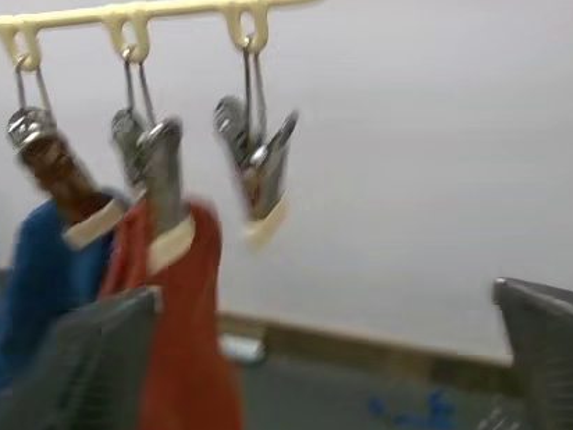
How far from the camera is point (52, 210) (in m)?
0.206

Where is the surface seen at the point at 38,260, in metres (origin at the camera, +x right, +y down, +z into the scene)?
(-0.097, 0.018, 0.210)

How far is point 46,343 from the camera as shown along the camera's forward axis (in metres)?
0.077

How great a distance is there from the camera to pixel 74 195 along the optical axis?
197 millimetres

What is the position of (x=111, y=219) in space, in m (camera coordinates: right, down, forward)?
(-0.066, 0.002, 0.204)

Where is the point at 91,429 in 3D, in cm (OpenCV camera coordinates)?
(-2.5, 2.8, 6.8)

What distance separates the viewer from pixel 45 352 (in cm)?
7.4

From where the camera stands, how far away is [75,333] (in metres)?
0.078

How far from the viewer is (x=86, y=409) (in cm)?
6.7

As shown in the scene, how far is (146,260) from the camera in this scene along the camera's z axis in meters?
0.212

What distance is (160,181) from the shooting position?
20.6 centimetres

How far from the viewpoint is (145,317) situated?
97 millimetres
